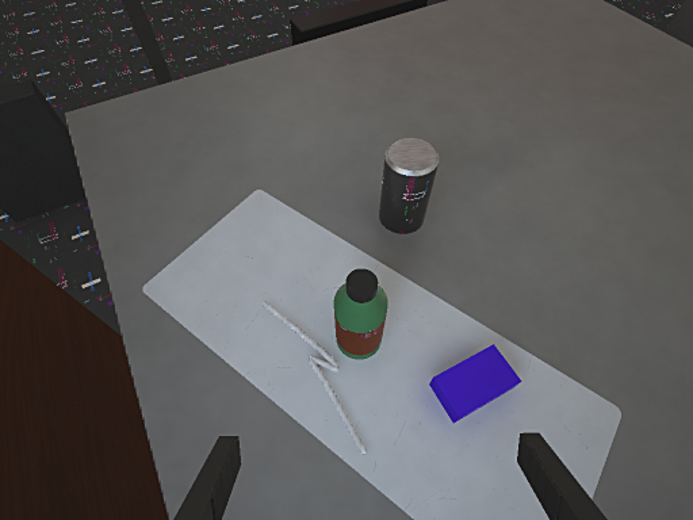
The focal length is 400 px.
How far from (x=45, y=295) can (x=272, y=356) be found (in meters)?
0.772

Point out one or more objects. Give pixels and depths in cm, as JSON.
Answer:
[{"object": "block", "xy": [474, 382], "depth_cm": 42.3}, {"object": "bottle", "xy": [360, 314], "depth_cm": 37.8}, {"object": "can", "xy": [406, 184], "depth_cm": 47.7}]

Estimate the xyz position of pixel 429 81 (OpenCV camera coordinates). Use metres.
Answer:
(0.160, -0.343, 0.763)

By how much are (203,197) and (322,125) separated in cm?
24.3

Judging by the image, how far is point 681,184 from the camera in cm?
61.4

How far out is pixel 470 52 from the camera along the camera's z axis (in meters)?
0.819

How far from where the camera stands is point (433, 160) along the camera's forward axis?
18.59 inches

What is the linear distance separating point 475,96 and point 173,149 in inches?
21.57

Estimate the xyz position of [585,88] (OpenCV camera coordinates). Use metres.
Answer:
(0.452, -0.324, 0.749)

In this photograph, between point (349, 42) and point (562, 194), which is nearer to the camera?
point (562, 194)

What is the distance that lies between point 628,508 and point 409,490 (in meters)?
0.212

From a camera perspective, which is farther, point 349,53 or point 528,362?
point 349,53

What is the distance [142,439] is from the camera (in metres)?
1.094

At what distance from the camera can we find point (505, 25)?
877mm

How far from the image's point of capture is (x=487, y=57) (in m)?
0.808

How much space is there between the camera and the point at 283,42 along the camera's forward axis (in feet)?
8.366

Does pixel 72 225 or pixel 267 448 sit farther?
pixel 72 225

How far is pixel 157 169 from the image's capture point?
0.637 meters
